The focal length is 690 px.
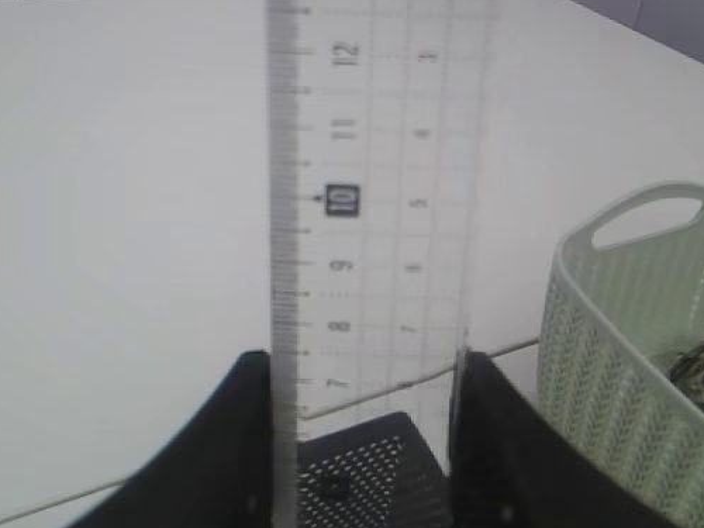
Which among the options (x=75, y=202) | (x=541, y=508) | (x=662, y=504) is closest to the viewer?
(x=541, y=508)

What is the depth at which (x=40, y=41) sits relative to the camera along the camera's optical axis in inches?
23.90

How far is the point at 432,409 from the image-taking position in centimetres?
12.1

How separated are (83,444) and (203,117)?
0.297 meters

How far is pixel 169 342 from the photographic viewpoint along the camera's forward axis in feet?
1.101

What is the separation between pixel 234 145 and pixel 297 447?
39.7 centimetres

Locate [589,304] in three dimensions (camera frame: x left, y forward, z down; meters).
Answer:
(-0.081, 0.238, 0.014)

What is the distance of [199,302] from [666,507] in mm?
229

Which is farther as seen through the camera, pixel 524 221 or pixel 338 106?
pixel 524 221

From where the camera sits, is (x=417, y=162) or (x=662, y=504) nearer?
(x=417, y=162)

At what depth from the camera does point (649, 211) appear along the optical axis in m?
0.470

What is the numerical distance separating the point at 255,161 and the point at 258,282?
0.429 feet

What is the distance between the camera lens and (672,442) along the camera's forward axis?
0.217m

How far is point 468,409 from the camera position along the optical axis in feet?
0.350

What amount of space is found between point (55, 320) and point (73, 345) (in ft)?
0.070

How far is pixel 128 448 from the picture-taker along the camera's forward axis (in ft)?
0.945

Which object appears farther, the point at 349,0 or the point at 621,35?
the point at 621,35

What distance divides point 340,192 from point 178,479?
0.046m

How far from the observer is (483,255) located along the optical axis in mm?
415

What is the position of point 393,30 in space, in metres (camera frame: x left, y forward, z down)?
(-0.006, 0.096, -0.033)

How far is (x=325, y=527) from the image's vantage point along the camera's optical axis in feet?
0.415

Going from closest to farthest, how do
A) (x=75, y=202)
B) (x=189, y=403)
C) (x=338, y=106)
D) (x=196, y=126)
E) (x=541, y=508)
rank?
1. (x=541, y=508)
2. (x=338, y=106)
3. (x=189, y=403)
4. (x=75, y=202)
5. (x=196, y=126)

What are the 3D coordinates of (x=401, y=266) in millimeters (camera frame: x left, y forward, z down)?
(-8, 110, 0)
